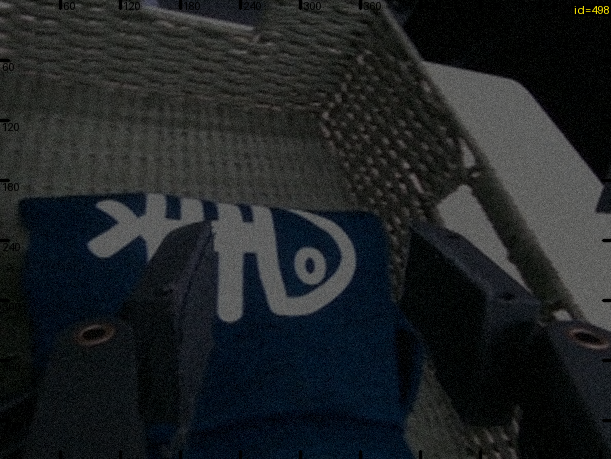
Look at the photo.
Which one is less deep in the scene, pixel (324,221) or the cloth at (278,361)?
cloth at (278,361)

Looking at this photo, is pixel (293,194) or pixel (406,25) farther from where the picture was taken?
pixel (406,25)

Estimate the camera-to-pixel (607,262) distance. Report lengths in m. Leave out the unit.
0.530

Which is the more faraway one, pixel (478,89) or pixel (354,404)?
pixel (478,89)

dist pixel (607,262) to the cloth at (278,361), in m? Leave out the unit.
0.480

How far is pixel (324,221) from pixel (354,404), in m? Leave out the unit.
0.103

